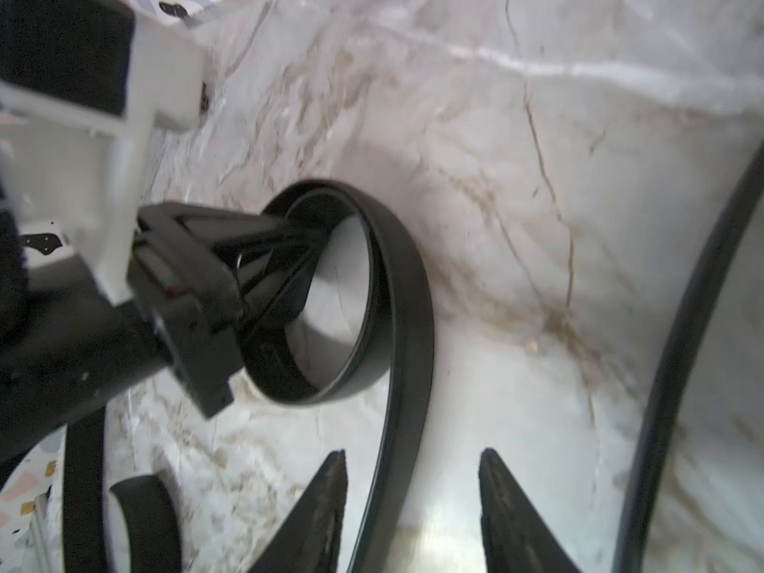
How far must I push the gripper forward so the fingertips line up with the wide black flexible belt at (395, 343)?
5.4 centimeters
